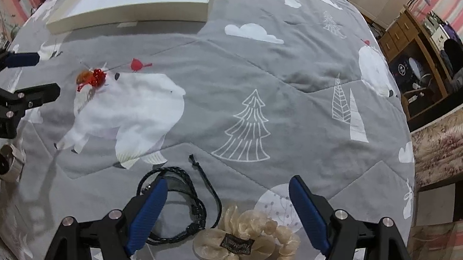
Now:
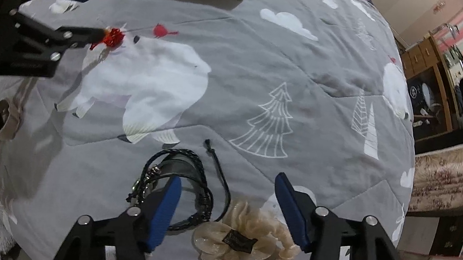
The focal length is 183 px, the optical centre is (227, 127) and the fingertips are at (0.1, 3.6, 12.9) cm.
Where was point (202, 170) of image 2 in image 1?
[191, 183]
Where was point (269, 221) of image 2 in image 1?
[261, 221]
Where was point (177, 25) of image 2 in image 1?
[151, 57]
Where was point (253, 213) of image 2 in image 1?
[245, 215]
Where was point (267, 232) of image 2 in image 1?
[261, 231]
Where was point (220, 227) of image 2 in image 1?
[216, 233]
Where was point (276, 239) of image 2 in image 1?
[271, 237]
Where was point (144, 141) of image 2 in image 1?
[136, 165]
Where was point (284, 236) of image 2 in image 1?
[279, 233]
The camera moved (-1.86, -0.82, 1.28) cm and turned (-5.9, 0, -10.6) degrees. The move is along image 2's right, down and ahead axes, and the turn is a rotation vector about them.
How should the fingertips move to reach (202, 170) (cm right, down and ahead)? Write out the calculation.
Same point in image 1: (191, 183)
Lens distortion: too large to triangulate
Depth by eye ≈ 14.1 cm
Right of the camera = (x − centre x) × depth ÷ focal length = (202 − 227) × 14.1 ÷ 183 = -1.9 cm
Down from the camera = (y − centre y) × depth ÷ focal length = (170 − 127) × 14.1 ÷ 183 = 3.3 cm
Offset = (right, down, depth) − fingertips = (-1.9, 3.3, 14.1) − (0.1, 3.6, 12.9) = (-2.0, -0.3, 1.2) cm
Would closing now pinch that exact spot? maybe
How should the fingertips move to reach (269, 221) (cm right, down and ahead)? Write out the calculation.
Same point in image 1: (261, 221)
Lens distortion: too large to triangulate
Depth by eye ≈ 12.2 cm
Right of the camera ≈ 3.2 cm
Down from the camera ≈ 7.1 cm
Offset = (right, down, depth) − fingertips = (3.2, 7.1, 12.2) − (0.1, 3.6, 12.9) = (3.1, 3.5, -0.7) cm
Would closing now pinch that exact spot? no
